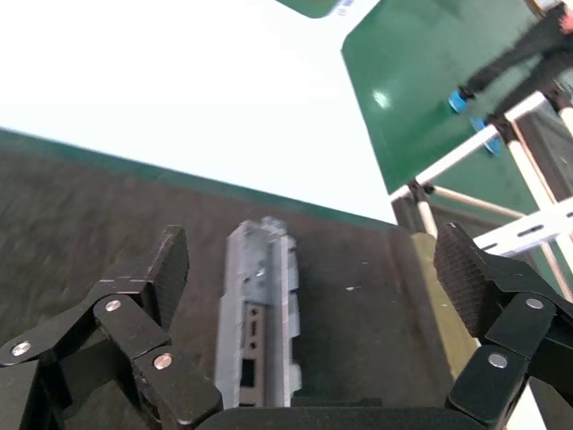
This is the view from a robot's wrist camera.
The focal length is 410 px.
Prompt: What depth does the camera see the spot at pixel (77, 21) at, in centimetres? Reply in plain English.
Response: The z-distance from the camera to the spot at pixel (77, 21) is 32.9 centimetres.

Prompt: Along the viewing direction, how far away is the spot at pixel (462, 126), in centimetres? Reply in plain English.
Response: Seen from the camera, the spot at pixel (462, 126) lies at a depth of 277.2 centimetres.

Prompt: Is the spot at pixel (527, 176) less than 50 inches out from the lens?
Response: Yes

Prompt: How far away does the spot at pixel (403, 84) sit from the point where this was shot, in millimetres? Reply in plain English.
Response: The range from the camera to the spot at pixel (403, 84) is 2544 millimetres.

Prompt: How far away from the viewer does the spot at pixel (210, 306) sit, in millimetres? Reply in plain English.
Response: The spot at pixel (210, 306) sits 204 millimetres from the camera.

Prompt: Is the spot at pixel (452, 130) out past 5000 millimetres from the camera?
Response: No

